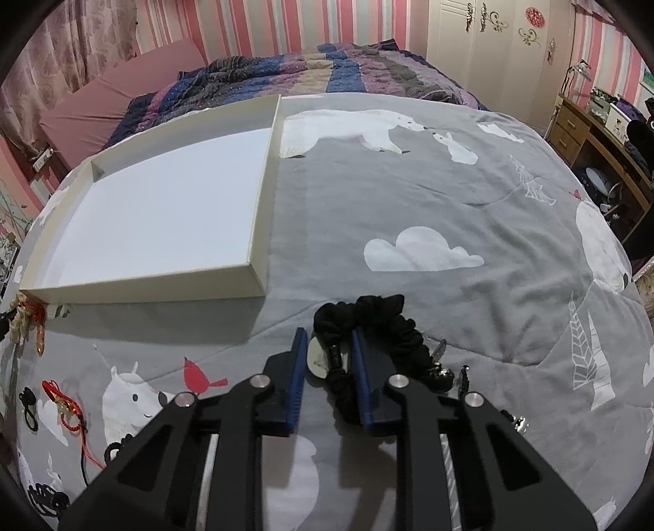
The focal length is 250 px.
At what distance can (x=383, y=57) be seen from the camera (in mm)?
1341

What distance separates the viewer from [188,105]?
100.2cm

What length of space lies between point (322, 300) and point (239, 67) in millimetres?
1762

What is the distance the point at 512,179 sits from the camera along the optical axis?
0.632ft

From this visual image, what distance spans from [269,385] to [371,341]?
0.055 meters

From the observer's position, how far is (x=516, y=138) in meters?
0.248

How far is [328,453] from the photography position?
9.7 centimetres

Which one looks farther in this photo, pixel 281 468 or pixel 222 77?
pixel 222 77

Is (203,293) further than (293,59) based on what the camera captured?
No

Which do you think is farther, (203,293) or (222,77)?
(222,77)

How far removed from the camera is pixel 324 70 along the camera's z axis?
1.085 m

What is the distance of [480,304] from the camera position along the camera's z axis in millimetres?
132

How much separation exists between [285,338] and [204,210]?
12.9 centimetres

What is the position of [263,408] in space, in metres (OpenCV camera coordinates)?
(-0.020, 0.044, 0.068)

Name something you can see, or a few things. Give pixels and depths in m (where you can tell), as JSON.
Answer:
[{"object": "grey blanket", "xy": [409, 196], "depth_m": 0.182}, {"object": "black scrunchie", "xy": [388, 323], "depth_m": 0.118}, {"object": "open white box", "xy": [268, 204]}]

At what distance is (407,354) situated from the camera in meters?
0.109

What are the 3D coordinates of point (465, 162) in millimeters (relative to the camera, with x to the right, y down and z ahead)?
(136, -104, 205)

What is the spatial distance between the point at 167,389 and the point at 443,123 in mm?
370
